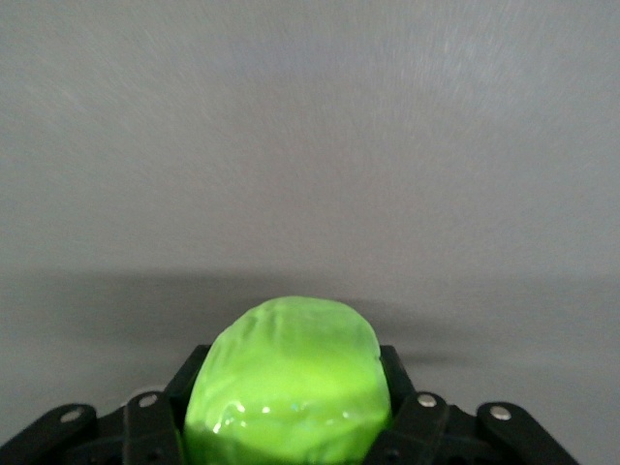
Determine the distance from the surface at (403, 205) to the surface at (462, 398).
3.9 inches
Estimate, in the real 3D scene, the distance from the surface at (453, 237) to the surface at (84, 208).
6.7 inches
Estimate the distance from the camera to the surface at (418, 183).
6.6 inches
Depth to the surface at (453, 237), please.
6.7 inches
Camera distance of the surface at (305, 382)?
4.1 inches
